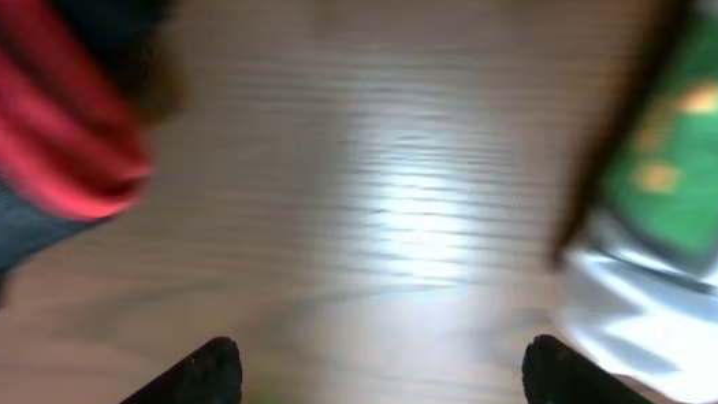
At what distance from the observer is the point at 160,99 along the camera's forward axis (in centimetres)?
16.4

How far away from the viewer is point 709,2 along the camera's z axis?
0.420 feet

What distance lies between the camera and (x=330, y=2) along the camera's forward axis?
14.1cm

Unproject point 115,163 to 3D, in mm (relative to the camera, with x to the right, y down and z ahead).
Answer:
(-70, -11, 132)

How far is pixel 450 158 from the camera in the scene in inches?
6.61

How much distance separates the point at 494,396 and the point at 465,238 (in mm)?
117

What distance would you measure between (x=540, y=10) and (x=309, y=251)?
0.426 ft

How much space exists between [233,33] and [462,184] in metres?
0.099

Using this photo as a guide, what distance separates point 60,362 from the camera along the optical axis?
0.255 meters

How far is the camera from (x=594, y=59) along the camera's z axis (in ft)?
0.471

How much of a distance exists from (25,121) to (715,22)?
19.0cm

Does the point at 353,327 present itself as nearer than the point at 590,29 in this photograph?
No

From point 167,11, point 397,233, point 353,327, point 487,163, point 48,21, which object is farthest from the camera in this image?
point 353,327

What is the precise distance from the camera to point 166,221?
0.194m

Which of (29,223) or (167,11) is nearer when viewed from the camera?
(29,223)

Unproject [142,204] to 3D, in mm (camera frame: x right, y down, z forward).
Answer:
(-90, 1, 190)

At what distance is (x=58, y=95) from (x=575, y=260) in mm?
181

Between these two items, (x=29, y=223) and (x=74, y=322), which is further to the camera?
(x=74, y=322)

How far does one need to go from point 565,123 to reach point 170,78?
142 mm

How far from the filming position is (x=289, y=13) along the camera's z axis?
0.144 m

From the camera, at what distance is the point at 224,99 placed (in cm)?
16.2

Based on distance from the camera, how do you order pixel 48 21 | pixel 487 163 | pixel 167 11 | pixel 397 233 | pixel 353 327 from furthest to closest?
pixel 353 327 → pixel 397 233 → pixel 487 163 → pixel 167 11 → pixel 48 21

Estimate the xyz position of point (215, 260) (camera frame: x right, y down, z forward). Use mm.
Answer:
(-65, 27, 205)
